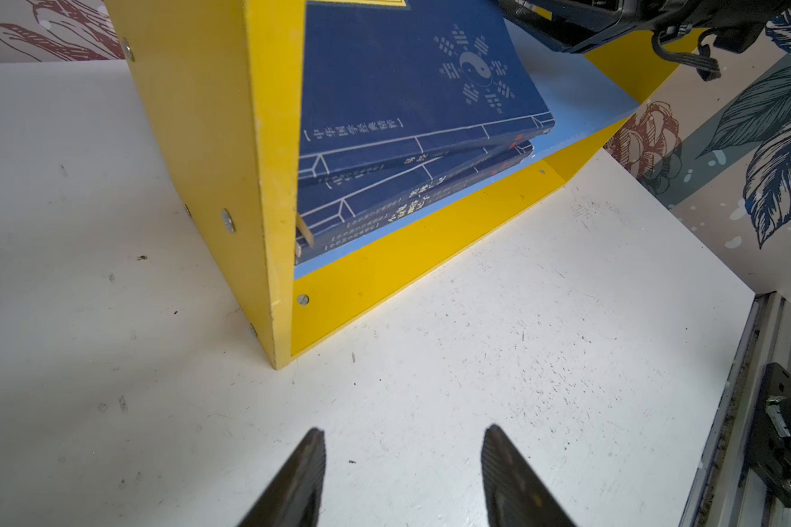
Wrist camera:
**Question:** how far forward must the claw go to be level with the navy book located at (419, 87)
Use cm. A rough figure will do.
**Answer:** Approx. 12 cm.

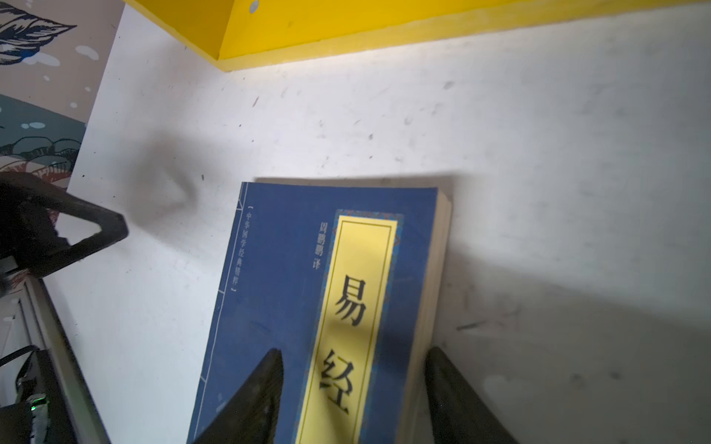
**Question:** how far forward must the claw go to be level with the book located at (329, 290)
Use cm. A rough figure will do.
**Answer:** Approx. 2 cm.

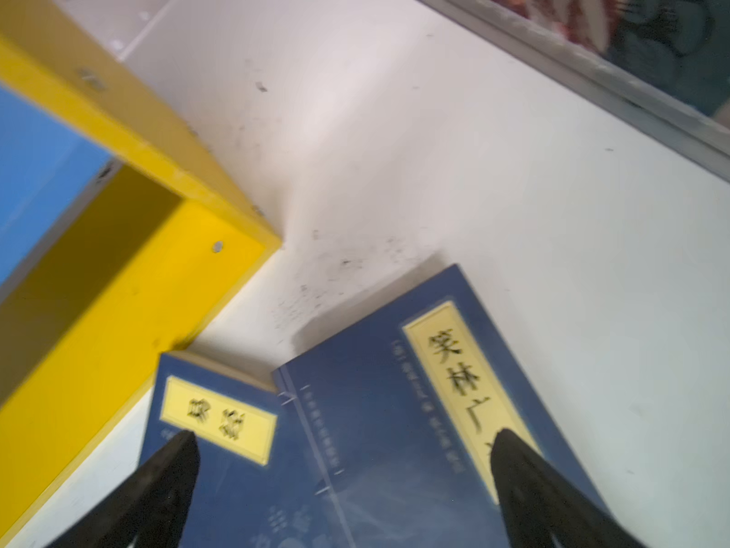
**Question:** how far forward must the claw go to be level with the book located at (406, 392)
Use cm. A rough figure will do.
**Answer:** Approx. 6 cm.

